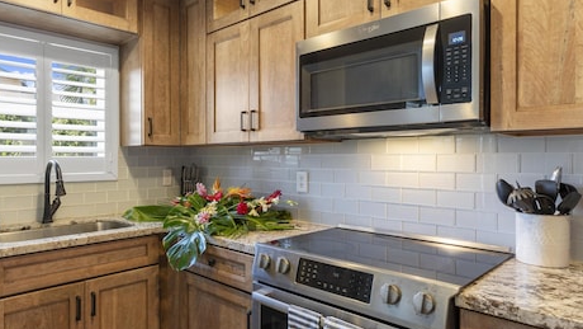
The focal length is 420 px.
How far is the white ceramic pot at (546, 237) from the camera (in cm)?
144.2
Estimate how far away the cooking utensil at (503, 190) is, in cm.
154.3
